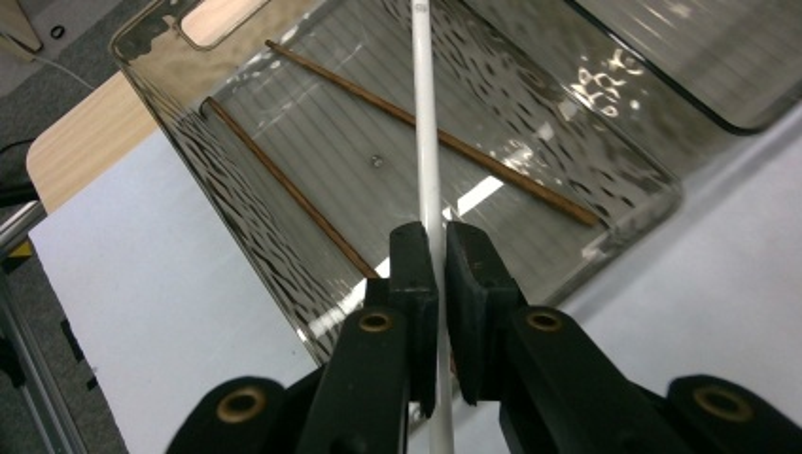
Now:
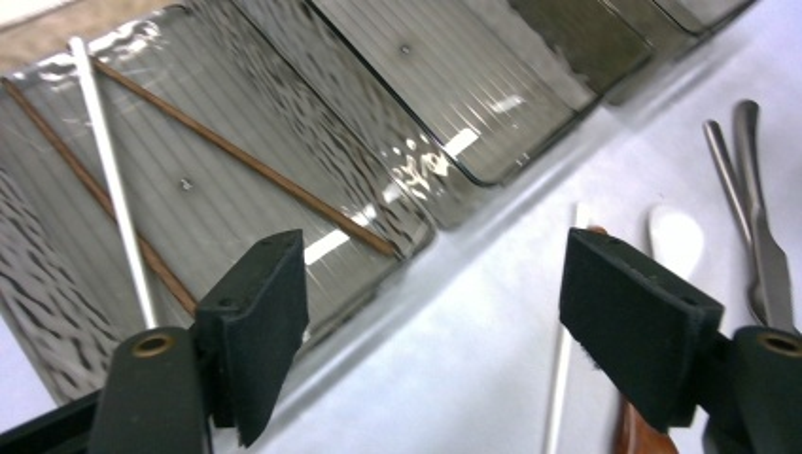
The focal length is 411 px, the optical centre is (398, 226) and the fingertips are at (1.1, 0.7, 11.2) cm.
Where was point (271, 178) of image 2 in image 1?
[456, 148]
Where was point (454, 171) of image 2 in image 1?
[696, 119]
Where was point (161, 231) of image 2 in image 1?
[360, 208]
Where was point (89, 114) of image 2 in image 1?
[287, 103]
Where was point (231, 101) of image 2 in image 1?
[410, 72]
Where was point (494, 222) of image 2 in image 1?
[725, 174]
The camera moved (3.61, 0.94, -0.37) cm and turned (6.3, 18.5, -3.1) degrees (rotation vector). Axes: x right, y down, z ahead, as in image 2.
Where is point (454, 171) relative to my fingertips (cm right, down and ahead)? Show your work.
In image 1: (696, 119)
Lens distortion: small
With the camera's turn undone = (696, 119) rotated by (-6.3, -18.5, 3.1) degrees = (527, 189)
Shift in x = 527 - 454 = 73 px
Pixels from centre = 527 - 398 = 129 px
Depth = (focal length * move right - pixels from centre * move ahead) / shift = (411 * 3.61 - 129 * (-0.37)) / 73 = (1483.71 - (-47.73)) / 73 = 1531.44 / 73 = 21.0 cm
Right of the camera = (x - centre x) * depth / focal length = (454 - 398) * 21.0 / 411 = 2.9 cm
Down from the camera = (y - centre y) * depth / focal length = (171 - 226) * 21.0 / 411 = -2.8 cm
Offset = (right, down, depth) - fingertips = (2.9, -2.8, 21.0) - (1.1, 0.7, 11.2) = (1.8, -3.5, 9.8) cm
Between the fingers? no
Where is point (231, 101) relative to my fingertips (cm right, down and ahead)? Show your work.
In image 1: (410, 72)
Lens distortion: small
With the camera's turn undone = (410, 72) rotated by (-6.3, -18.5, 3.1) degrees = (283, 114)
Shift in x = 283 - 231 = 52 px
Pixels from centre = 283 - 398 = -115 px
Depth = (focal length * move right - pixels from centre * move ahead) / shift = (411 * 3.61 - (-115) * (-0.37)) / 52 = (1483.71 - 42.55) / 52 = 1441.16 / 52 = 27.7 cm
Right of the camera ~ -11.4 cm
Down from the camera ~ -8.5 cm
Offset = (right, down, depth) - fingertips = (-11.4, -8.5, 27.7) - (1.1, 0.7, 11.2) = (-12.5, -9.2, 16.5) cm
Between the fingers? no
